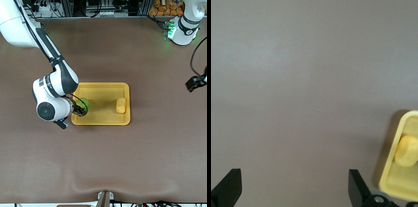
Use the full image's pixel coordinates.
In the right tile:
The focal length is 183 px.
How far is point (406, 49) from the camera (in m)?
0.487
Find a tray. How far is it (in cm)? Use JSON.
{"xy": [388, 159], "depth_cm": 52.8}
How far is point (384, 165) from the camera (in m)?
0.544
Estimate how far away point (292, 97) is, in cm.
54.5
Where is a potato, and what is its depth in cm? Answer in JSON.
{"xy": [408, 150], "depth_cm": 49.8}
